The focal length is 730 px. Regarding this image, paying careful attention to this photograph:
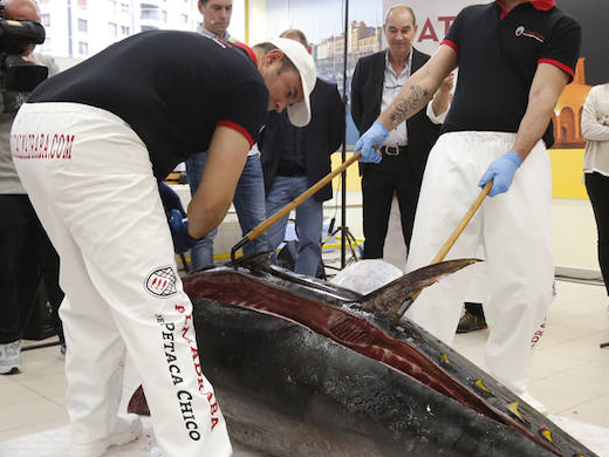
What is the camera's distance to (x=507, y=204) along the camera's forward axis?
8.41ft

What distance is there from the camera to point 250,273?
2.33 m

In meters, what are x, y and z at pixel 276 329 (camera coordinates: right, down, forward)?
(-0.08, 0.29, 2.09)

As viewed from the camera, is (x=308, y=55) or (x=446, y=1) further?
(x=446, y=1)

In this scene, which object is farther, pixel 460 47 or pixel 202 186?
pixel 460 47

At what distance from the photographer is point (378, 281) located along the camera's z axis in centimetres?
244

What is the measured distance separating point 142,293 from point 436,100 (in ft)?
9.28

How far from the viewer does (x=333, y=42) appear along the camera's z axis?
12.0 metres

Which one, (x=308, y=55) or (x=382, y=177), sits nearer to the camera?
(x=308, y=55)

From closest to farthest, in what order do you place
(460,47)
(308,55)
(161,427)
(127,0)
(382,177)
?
1. (161,427)
2. (308,55)
3. (460,47)
4. (382,177)
5. (127,0)

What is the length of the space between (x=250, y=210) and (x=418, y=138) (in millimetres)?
1112

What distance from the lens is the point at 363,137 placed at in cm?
294

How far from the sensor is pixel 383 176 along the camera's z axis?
4535 mm

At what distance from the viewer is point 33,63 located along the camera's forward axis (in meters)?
3.25

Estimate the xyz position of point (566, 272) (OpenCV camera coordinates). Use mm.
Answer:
(2661, 446, 7214)

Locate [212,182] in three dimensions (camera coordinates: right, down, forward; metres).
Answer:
(-0.25, -0.13, 2.03)

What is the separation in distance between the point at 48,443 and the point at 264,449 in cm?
78

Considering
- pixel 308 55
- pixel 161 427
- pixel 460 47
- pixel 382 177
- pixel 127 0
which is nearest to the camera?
pixel 161 427

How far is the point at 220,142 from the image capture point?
6.63 ft

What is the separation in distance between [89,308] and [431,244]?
1212mm

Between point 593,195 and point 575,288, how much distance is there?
5.54 ft

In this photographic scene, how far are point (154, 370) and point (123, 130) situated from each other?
2.04ft

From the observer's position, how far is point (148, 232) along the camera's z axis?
1881 mm
